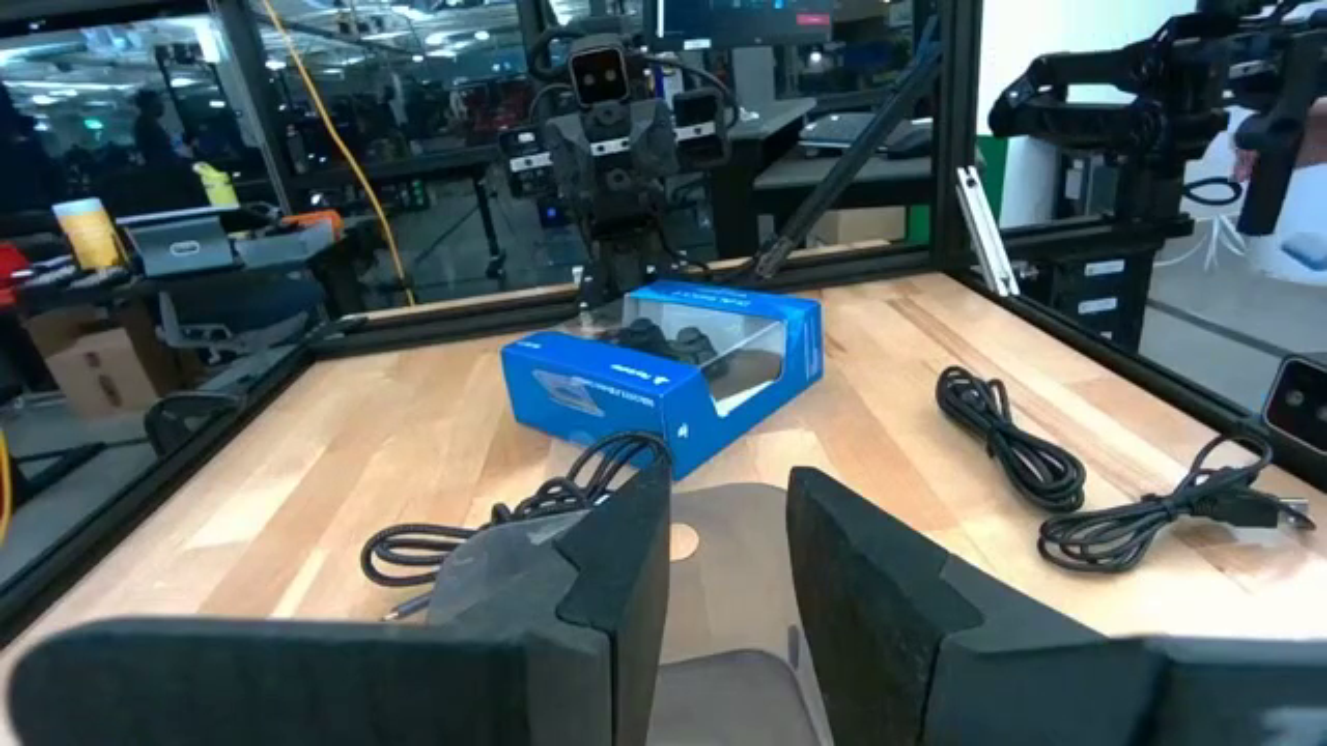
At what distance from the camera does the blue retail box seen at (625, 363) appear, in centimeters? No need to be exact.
Approx. 47 centimeters

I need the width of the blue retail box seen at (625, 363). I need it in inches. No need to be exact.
Approx. 9 inches

